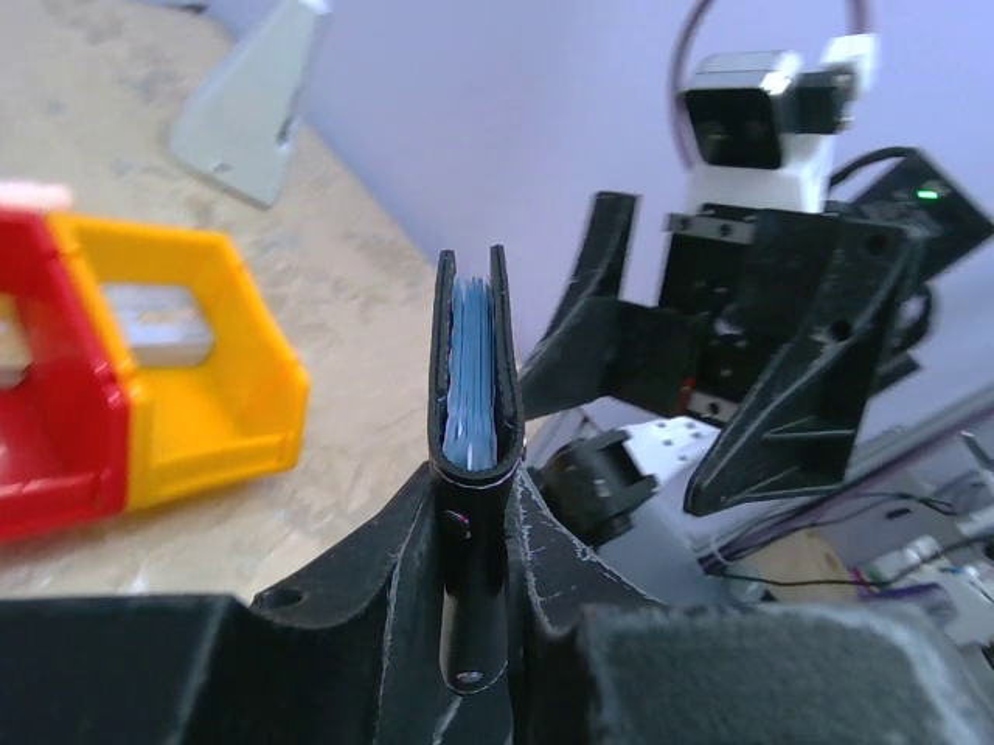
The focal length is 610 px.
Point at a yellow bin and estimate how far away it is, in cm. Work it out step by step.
Pixel: (219, 422)
Endpoints: (157, 227), (228, 483)
Size in pixels = √((228 − 157)² + (483 − 227)²) = 266 px
Physical size ≈ 18.1 cm
Distance from the camera = focal length × physical size / size in pixels = 610 × 18.1 / 266 = 41.5 cm
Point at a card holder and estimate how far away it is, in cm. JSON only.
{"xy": [474, 391], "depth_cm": 12.0}
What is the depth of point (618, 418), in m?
0.84
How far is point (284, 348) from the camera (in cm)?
42.7
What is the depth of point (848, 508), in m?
0.78
